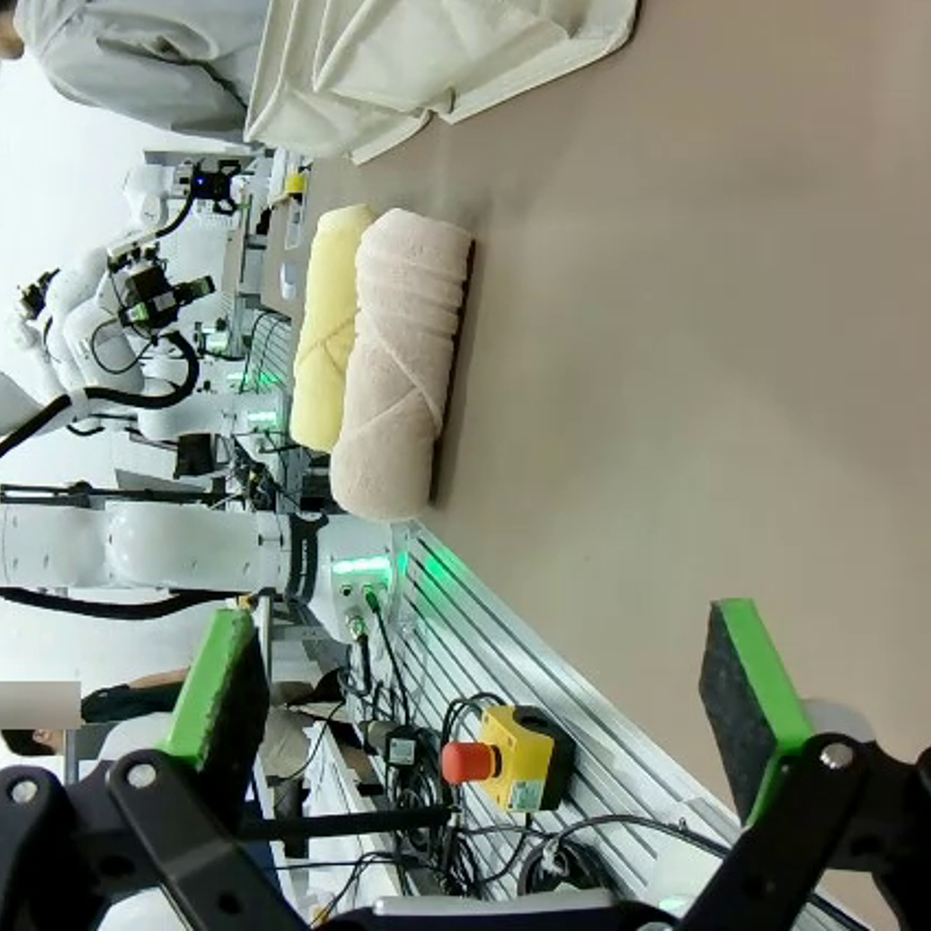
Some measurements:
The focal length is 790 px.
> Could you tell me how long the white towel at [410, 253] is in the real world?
21.5 cm
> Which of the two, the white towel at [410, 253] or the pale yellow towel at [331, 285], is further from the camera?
The pale yellow towel
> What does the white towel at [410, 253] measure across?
7.1 cm
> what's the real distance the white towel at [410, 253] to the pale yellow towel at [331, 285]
18.6 cm
